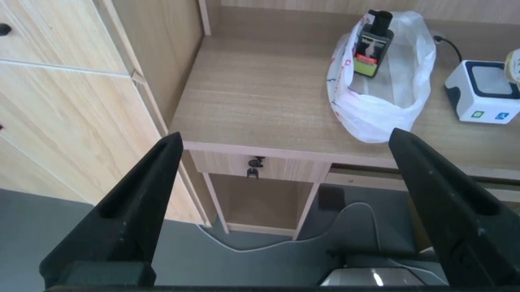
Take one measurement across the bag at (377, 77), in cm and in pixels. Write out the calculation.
Real size ~ 19.7 cm
Opposite edges: (327, 77), (429, 77)
Size in pixels = 429 - 327 = 102 px
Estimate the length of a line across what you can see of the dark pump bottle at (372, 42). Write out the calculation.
Real size ~ 6.0 cm
Opposite edges: (359, 37), (387, 48)
Size in pixels = sqrt((387 - 359)**2 + (48 - 37)**2) = 30 px
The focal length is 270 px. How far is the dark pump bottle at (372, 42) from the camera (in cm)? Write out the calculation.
Depth = focal length * real size / size in pixels = 270 * 6.0 / 30 = 54.0 cm
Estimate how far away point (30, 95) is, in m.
0.526
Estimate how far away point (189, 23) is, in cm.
60.8
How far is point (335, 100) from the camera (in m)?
0.495
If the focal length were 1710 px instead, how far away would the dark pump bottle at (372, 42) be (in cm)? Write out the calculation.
Depth = focal length * real size / size in pixels = 1710 * 6.0 / 30 = 342.0 cm
